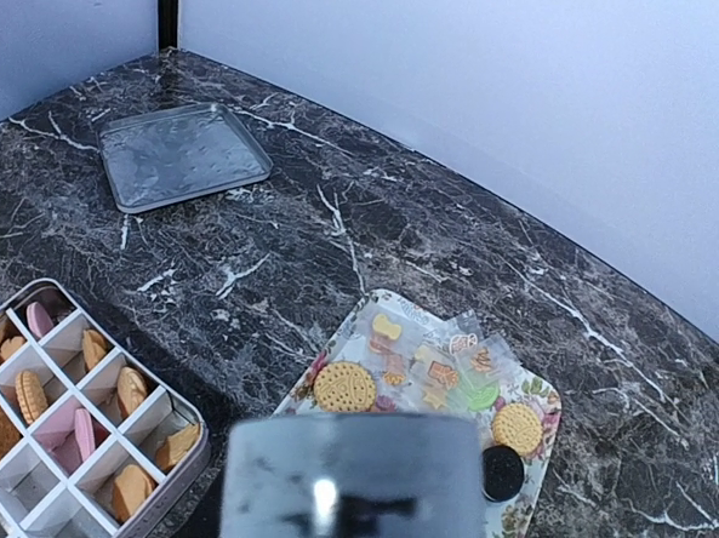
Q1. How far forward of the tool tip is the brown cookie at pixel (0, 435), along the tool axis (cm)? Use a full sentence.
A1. Along the gripper's pointing direction, the brown cookie at pixel (0, 435) lies ahead of the fingertips by 6.6 cm.

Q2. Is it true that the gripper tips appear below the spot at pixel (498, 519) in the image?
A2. No.

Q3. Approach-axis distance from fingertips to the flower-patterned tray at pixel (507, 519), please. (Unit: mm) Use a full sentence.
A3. The remaining forward travel before the fingers are even with the flower-patterned tray at pixel (507, 519) is 73 mm.

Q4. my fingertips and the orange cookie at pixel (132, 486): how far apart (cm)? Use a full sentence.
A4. The straight-line distance between the gripper tips and the orange cookie at pixel (132, 486) is 18.4 cm.

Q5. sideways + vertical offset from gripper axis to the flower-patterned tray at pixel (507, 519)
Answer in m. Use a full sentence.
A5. The alignment correction needed for the flower-patterned tray at pixel (507, 519) in the end effector's frame is 0.143 m to the right and 0.207 m down.

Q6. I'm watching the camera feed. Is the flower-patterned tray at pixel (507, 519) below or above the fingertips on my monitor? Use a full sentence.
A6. In the camera image, the flower-patterned tray at pixel (507, 519) is below the fingertips.

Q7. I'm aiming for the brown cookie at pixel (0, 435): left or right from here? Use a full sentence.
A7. For alignment with the brown cookie at pixel (0, 435), the direction of travel is left.

